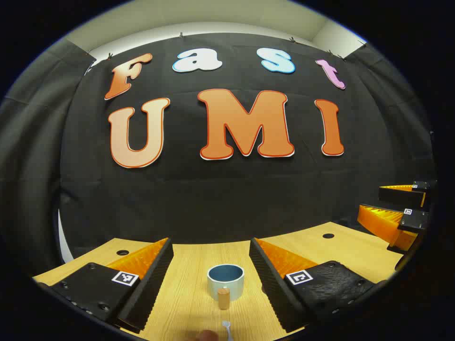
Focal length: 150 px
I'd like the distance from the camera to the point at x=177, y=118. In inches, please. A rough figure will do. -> 21 inches from the camera.
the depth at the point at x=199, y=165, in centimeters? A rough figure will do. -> It's about 55 centimeters away.
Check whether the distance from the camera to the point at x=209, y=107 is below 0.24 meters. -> No
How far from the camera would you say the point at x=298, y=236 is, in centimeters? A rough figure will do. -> Maybe 54 centimeters.
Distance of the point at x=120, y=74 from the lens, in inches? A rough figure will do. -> 19 inches.
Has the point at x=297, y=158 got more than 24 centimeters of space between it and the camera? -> Yes
